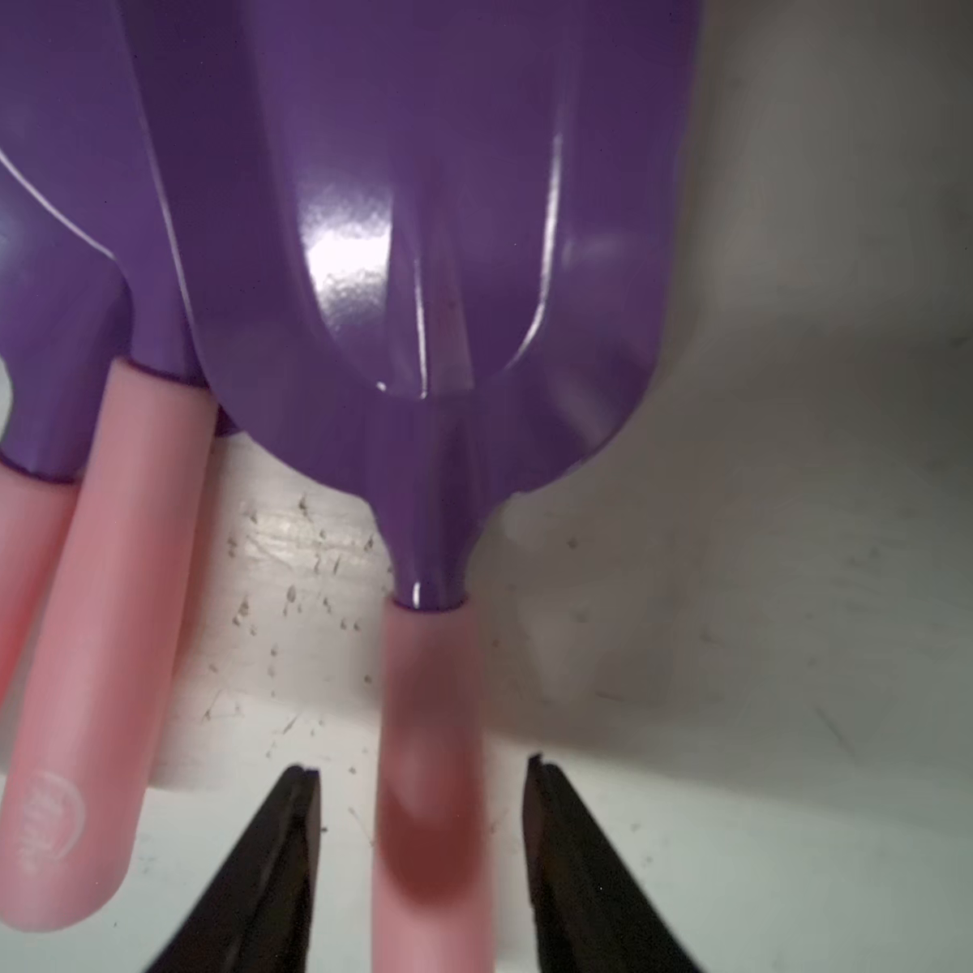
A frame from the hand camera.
After a horizontal mirror of the image, is the purple-bladed shovel seen at (32, 289) found to the left or right of the purple shovel seen at (416, 160)?
Answer:
Right.
If a sheet slid horizontally across the camera's lens and covered the purple-bladed shovel seen at (32, 289) before the purple shovel seen at (416, 160), which side did it come in from, left or right?
Answer:
Left.
